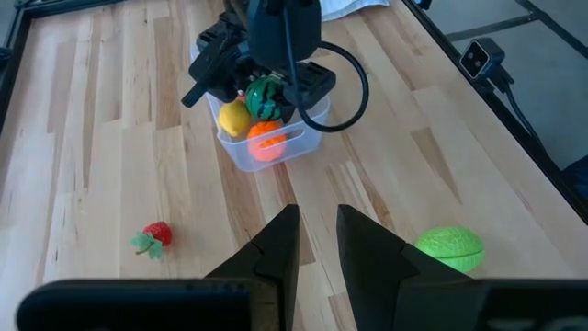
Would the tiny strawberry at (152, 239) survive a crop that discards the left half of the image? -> no
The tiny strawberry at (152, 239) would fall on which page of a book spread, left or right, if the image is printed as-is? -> left
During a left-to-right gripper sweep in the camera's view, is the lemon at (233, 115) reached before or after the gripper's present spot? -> before
